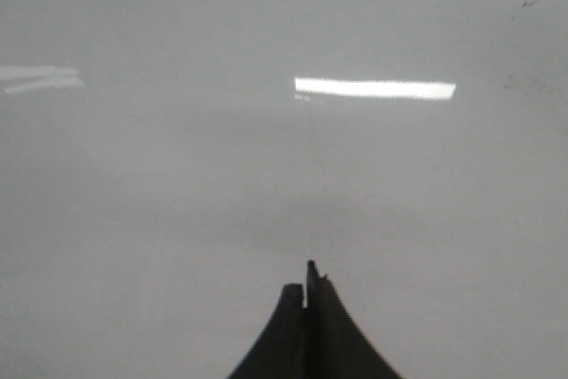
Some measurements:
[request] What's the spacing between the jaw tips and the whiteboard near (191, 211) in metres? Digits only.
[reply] 0.269
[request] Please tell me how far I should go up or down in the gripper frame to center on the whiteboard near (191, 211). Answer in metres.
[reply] down 0.075
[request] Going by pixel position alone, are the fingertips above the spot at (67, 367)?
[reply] yes
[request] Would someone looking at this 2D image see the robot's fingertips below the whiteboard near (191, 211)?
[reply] yes
